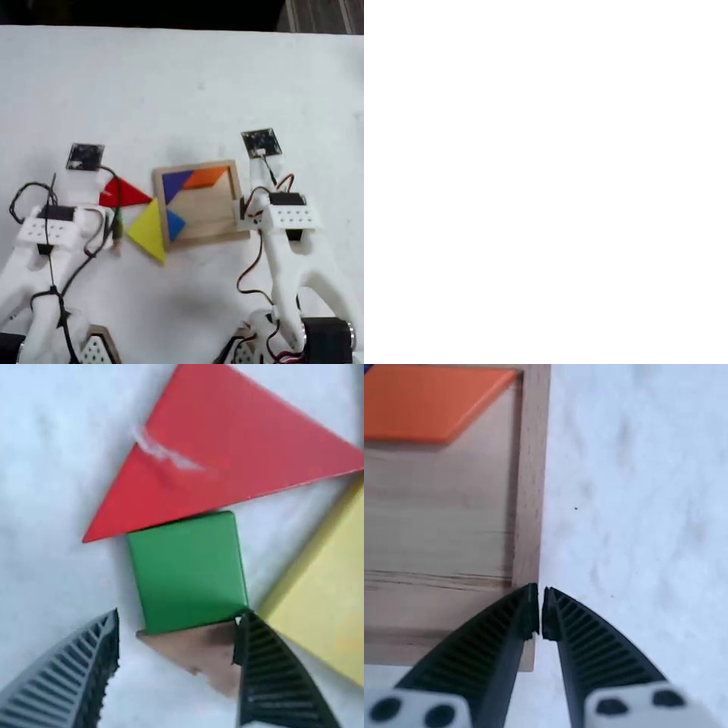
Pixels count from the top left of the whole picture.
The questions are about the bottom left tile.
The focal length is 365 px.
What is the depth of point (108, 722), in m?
0.135
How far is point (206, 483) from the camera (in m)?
0.113
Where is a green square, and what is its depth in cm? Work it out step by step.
Pixel: (188, 570)
Endpoints: (179, 520), (200, 626)
Apparent span = √((200 - 179)² + (626 - 520)²) = 108 px
True span ≈ 3.5 cm
Distance from the camera = focal length × true span / apparent span = 365 × 3.5 / 108 = 11.8 cm
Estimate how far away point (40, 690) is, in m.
0.088
